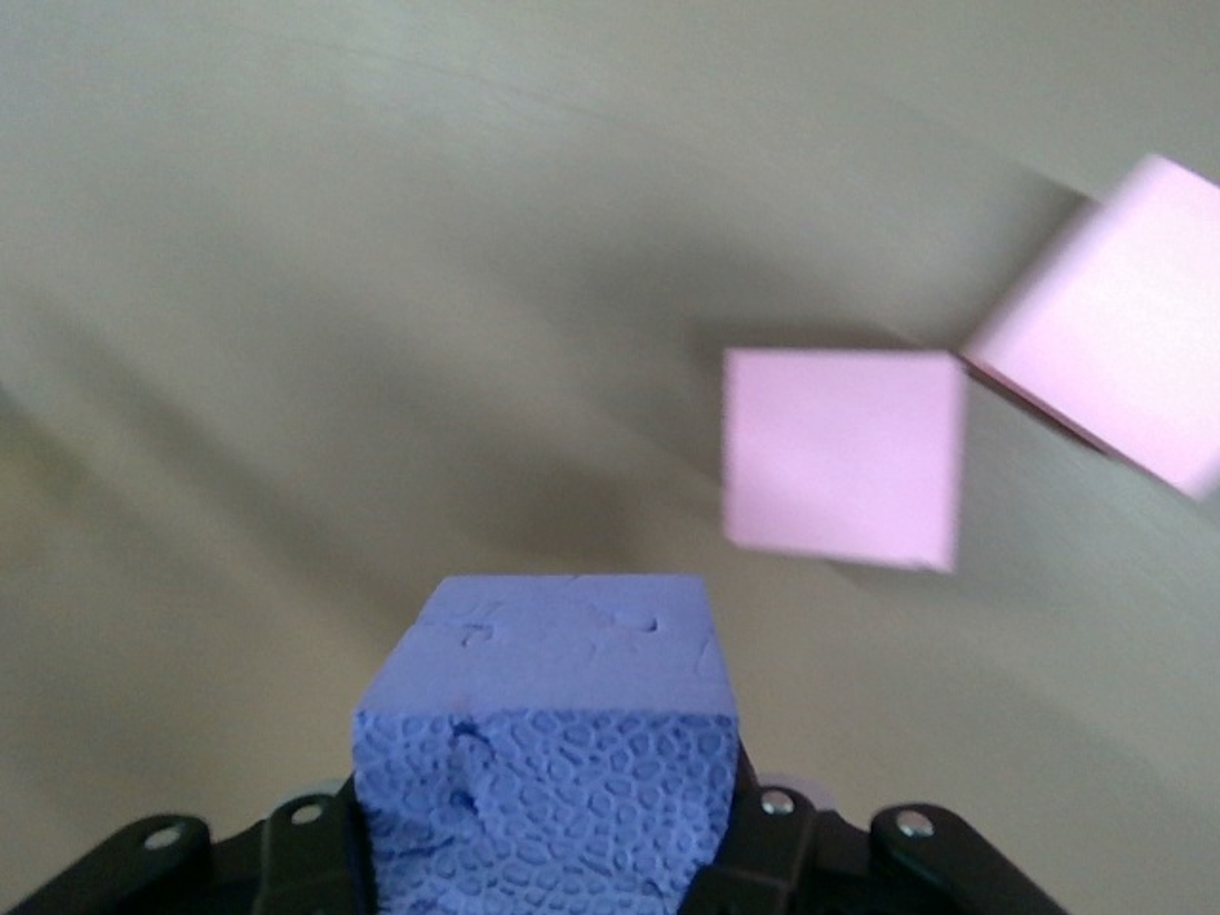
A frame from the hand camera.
<question>Suppose each object is pasted where the other one was. Is the blue-purple block at (544, 734) now to the right or left of the purple block at (841, 439)?</question>
<answer>Right.</answer>
<question>To have a horizontal scan of the image reach the blue-purple block at (544, 734) only after the purple block at (841, 439), should it begin at the left or right edge?</question>
<answer>Right.</answer>
<question>Pulled directly away from the camera, would the blue-purple block at (544, 734) lead the way ahead of the purple block at (841, 439)?</question>
<answer>No.</answer>
<question>Would a stick that only spans the distance from the camera to the blue-purple block at (544, 734) be long enough to touch the purple block at (841, 439) from the camera?</question>
<answer>No.</answer>
<question>Plotting raw top-origin pixel (x, y) centers on a standard y-up chart, which point sits nearer the chart's top, the blue-purple block at (544, 734) or the purple block at (841, 439)?</question>
<answer>The blue-purple block.</answer>
